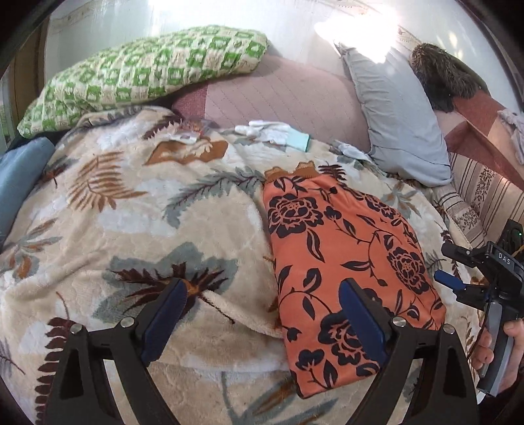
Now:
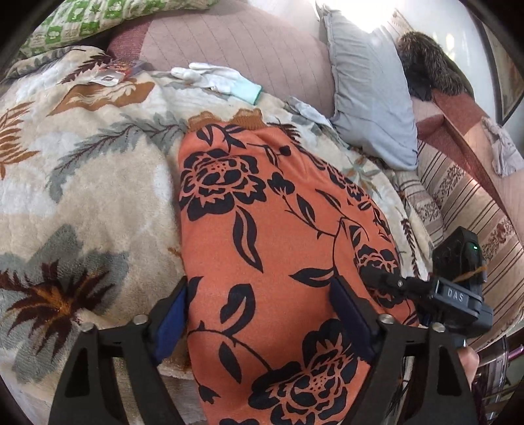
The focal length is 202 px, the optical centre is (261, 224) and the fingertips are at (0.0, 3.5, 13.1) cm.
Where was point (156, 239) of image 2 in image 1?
[254, 251]
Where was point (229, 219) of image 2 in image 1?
[304, 236]
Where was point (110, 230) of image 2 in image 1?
[222, 245]
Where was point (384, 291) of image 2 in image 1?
[414, 281]
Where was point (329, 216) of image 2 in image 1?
[366, 230]
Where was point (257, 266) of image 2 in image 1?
[321, 259]
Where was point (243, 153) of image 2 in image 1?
[306, 195]
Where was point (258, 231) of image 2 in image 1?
[321, 242]
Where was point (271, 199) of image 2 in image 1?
[327, 223]
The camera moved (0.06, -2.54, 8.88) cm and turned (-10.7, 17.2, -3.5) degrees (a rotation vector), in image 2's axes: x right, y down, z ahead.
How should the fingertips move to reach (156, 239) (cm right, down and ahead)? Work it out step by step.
Match in image 1: (254, 251)
Lens distortion: too large to triangulate
Depth by eye ≈ 13.5 cm
Right of the camera ≈ -7.8 cm
Down from the camera ≈ 1.1 cm
Offset = (right, down, depth) - fingertips = (-7.8, 1.1, 13.5) - (0.0, 3.5, 13.1) = (-7.8, -2.4, 0.4) cm
Between the fingers? no
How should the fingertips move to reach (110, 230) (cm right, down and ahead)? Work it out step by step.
Match in image 1: (222, 245)
Lens distortion: too large to triangulate
Depth by eye ≈ 11.8 cm
Right of the camera ≈ -11.2 cm
Down from the camera ≈ 0.4 cm
Offset = (right, down, depth) - fingertips = (-11.2, 0.4, 11.8) - (0.0, 3.5, 13.1) = (-11.2, -3.1, -1.3) cm
Between the fingers? no
